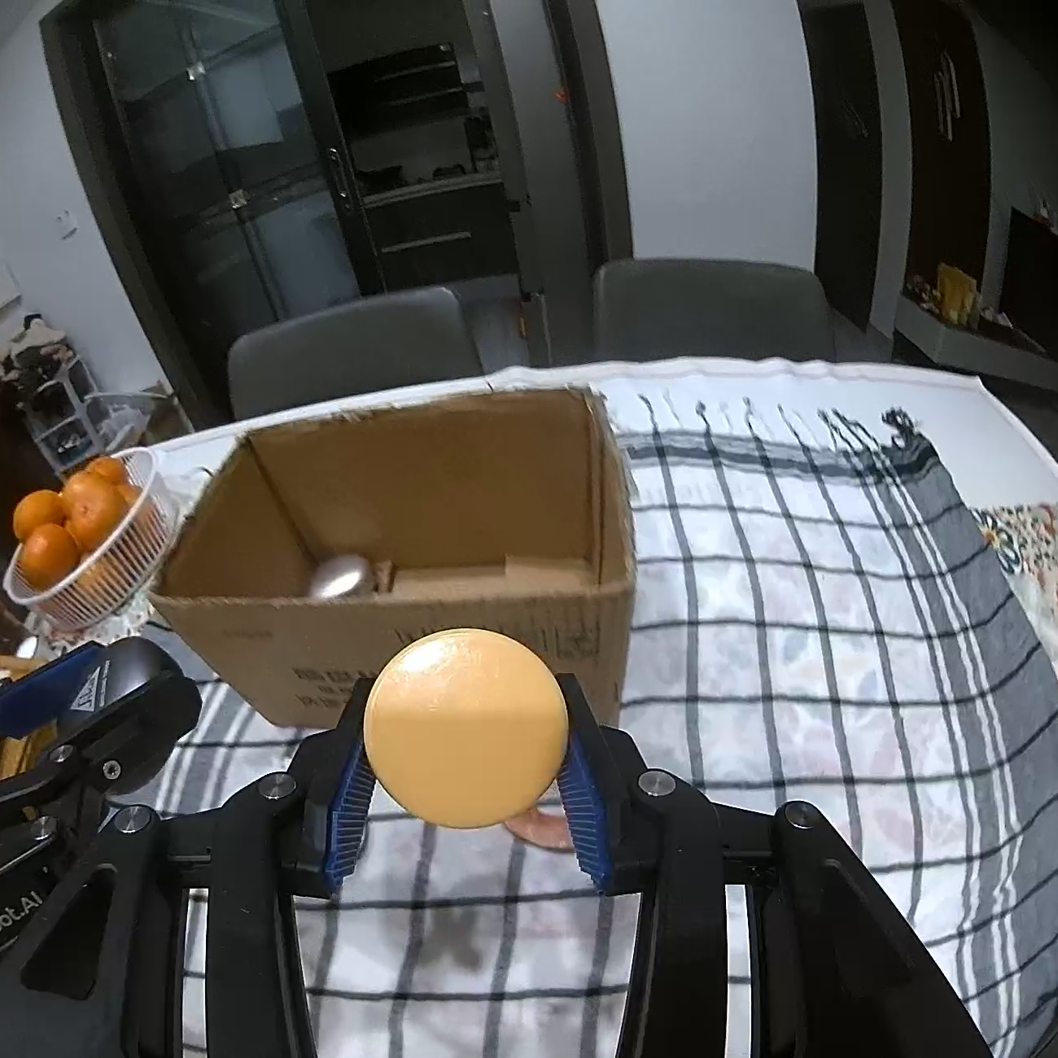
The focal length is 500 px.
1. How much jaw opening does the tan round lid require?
Around 1.5 inches, I'd say.
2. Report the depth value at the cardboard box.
13.1 inches from the camera.
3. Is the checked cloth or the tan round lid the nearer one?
The tan round lid.
